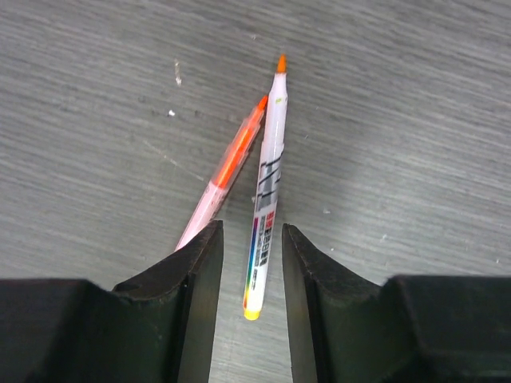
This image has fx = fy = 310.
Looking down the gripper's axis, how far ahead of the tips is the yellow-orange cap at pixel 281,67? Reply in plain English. The along-axis distance from the fingertips to the yellow-orange cap at pixel 281,67 works out to 1.5 inches.
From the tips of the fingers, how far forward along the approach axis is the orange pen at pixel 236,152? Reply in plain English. The fingertips would come level with the orange pen at pixel 236,152 after a forward move of 0.8 inches.
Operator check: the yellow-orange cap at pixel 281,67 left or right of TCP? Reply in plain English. To grasp the yellow-orange cap at pixel 281,67, the jaws have to slide right.
